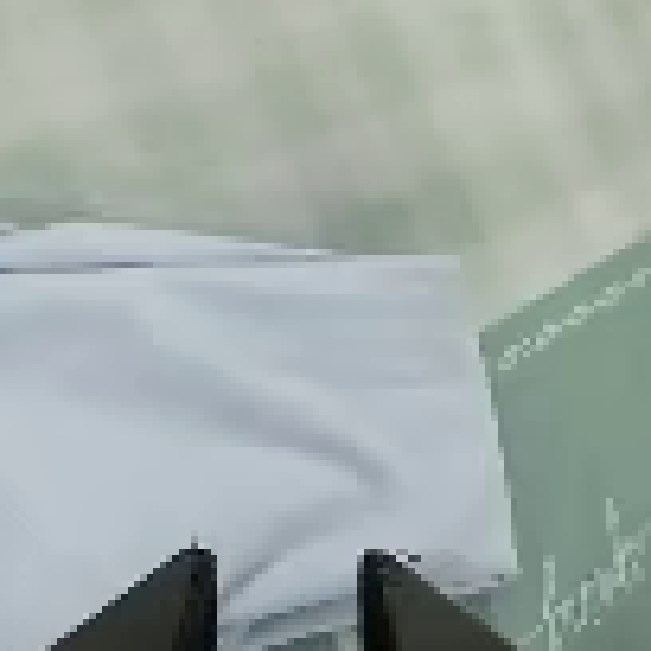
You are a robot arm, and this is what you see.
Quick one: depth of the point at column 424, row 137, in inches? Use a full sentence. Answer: The point at column 424, row 137 is at a depth of 29.7 inches.
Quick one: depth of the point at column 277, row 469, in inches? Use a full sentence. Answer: The point at column 277, row 469 is at a depth of 24.5 inches.
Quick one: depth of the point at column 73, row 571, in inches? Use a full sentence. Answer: The point at column 73, row 571 is at a depth of 21.3 inches.
